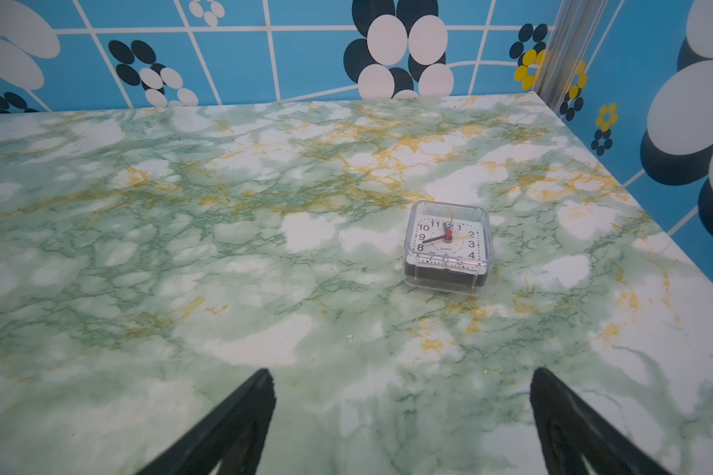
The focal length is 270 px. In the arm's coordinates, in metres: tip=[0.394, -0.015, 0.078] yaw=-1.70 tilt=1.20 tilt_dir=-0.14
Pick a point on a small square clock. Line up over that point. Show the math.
Small square clock: pixel (448, 246)
Where the gripper would land: (385, 417)
Offset right in the image: about 0.043 m
Offset up in the image: about 0.090 m
Image right, in the arm's axes = (cos(yaw), sin(yaw)) = (cos(-1.70), sin(-1.70)) = (-0.129, -0.992)
Image up, in the arm's axes = (-sin(yaw), cos(yaw)) = (0.992, -0.129)
Move = offset right * image right + offset up * image up = 0.043 * (-0.129, -0.992) + 0.090 * (0.992, -0.129) = (0.084, -0.054) m
New position = tip + move = (0.394, -0.015) + (0.084, -0.054) = (0.478, -0.069) m
Length of the move = sqrt(0.084^2 + (-0.054)^2) = 0.100 m
Lined up before moving (within 0.02 m)? 0.100 >= 0.02, so no
